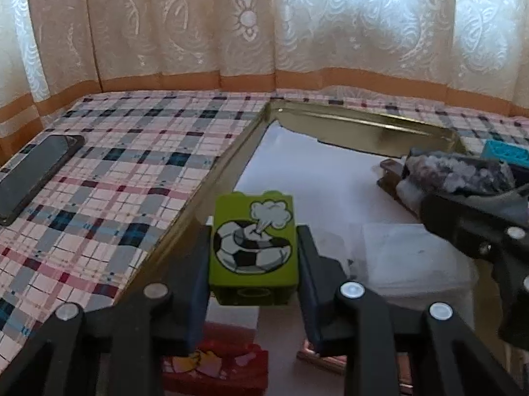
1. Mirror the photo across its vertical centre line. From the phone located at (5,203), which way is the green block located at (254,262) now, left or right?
left
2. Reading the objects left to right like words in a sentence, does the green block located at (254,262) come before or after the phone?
after
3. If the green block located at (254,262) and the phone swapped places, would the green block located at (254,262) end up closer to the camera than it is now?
no
